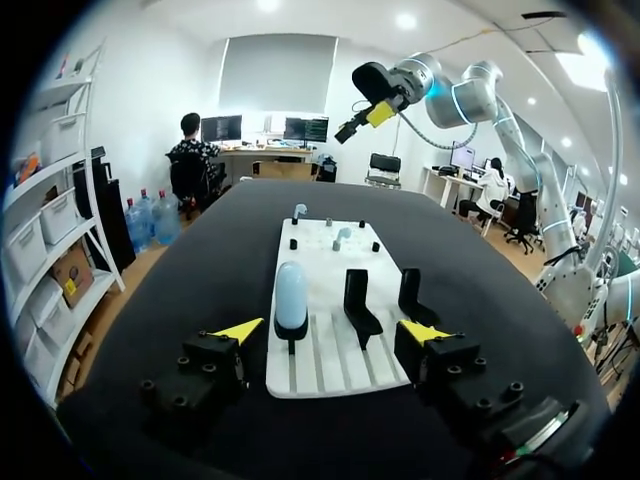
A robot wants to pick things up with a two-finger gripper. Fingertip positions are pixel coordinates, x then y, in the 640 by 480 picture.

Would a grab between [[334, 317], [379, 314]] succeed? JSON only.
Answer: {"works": true}

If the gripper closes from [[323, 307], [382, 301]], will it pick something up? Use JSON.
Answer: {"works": true}

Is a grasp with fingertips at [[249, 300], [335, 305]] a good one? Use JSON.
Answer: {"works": true}

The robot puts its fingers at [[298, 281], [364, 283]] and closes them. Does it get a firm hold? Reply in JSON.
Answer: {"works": false, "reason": "finger_hits_object"}

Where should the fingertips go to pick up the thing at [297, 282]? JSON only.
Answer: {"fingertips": [[262, 307], [321, 311]]}

